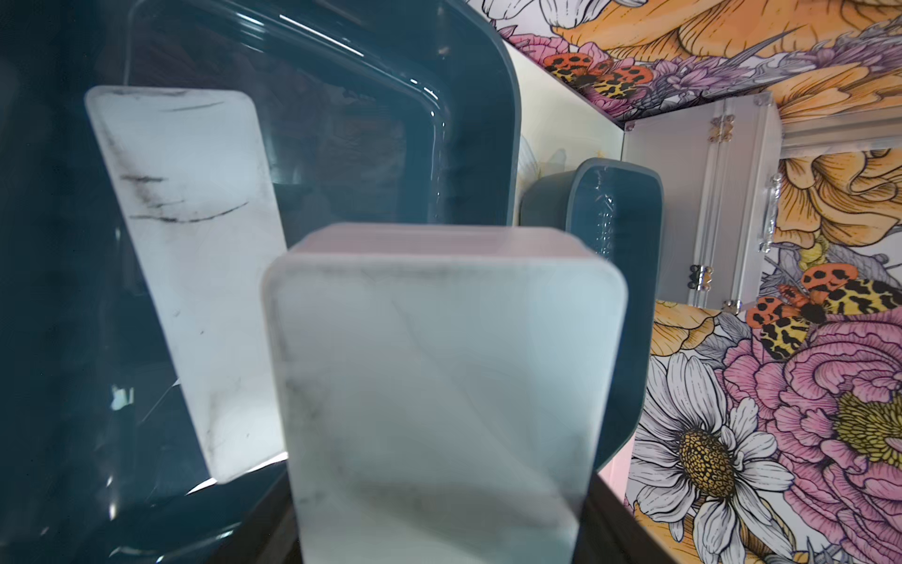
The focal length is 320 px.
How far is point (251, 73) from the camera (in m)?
0.186
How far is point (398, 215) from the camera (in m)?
0.256
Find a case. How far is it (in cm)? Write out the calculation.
Position in the image: (709, 147)
Edges: (693, 107), (741, 307)
Size in the image = √((741 − 693)² + (307 − 107)²) = 206 px
Physical size ≈ 25.1 cm
Distance from the camera = focal length × physical size ÷ size in the image = 320 × 25.1 ÷ 206 = 39.0 cm
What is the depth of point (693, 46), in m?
0.318
